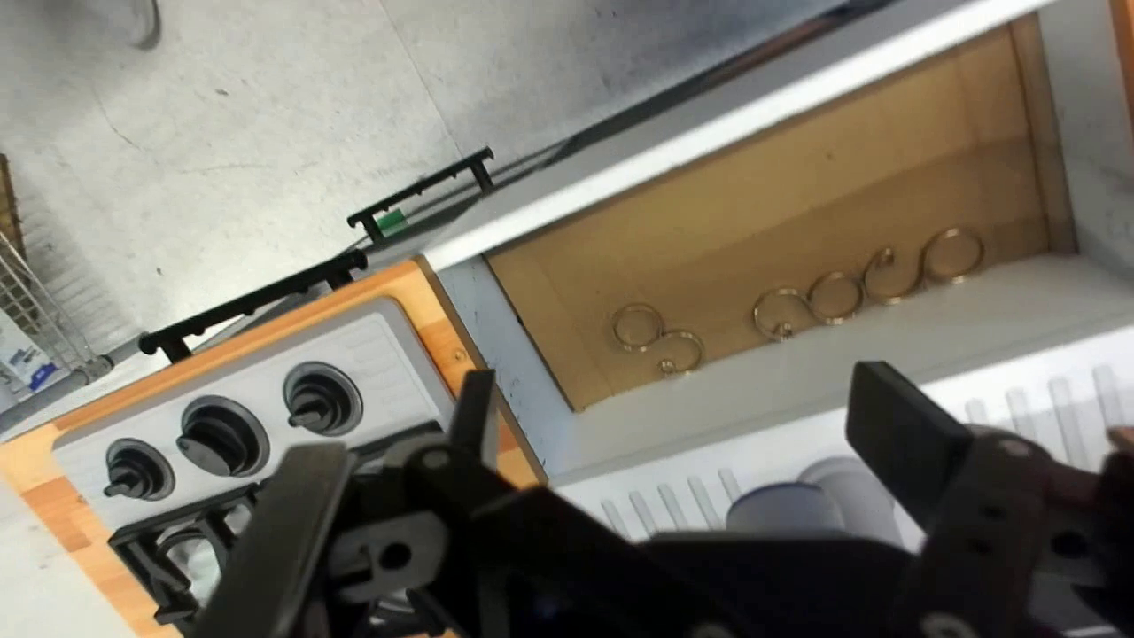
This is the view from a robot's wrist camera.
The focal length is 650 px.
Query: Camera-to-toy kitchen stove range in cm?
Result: Close to 43.1 centimetres.
